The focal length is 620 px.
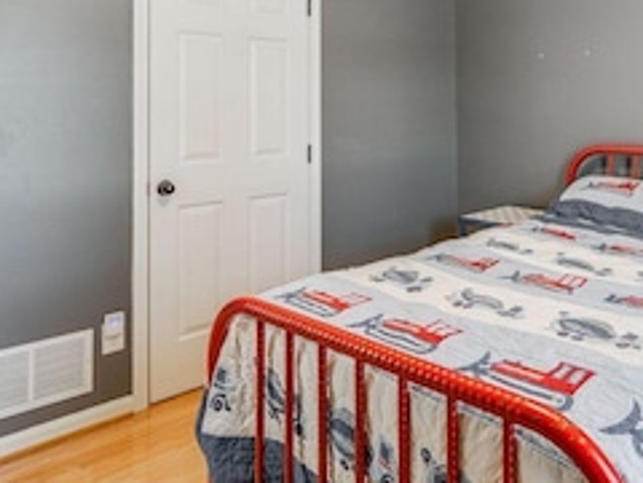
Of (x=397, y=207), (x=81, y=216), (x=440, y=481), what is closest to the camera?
(x=440, y=481)

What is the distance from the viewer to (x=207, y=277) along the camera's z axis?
3.33m

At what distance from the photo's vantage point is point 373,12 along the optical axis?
3.59m

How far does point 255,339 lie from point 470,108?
2.55 m

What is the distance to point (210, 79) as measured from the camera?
10.3ft

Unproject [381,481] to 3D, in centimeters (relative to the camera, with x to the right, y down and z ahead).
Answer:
(17, 54, 161)

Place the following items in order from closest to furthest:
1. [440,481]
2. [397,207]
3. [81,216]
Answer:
[440,481] < [81,216] < [397,207]

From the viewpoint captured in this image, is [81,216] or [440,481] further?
[81,216]

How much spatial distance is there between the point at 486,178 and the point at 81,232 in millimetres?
2223

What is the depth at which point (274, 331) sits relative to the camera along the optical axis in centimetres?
195

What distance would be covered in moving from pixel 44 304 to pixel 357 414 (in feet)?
5.86

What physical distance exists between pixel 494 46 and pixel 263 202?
5.54 ft

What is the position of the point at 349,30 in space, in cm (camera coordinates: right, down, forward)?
(18, -122, 352)

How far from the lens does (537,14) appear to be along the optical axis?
11.0ft

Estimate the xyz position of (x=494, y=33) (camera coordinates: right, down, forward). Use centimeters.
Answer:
(110, -132, 366)

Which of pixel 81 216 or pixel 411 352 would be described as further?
pixel 81 216

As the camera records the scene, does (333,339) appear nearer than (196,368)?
Yes

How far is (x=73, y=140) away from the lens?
291 cm

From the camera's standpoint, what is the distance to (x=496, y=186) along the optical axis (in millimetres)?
3851

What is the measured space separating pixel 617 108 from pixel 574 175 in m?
0.45

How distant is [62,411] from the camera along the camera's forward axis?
10.1ft

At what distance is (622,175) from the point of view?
3.06 m

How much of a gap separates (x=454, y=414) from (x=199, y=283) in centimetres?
215
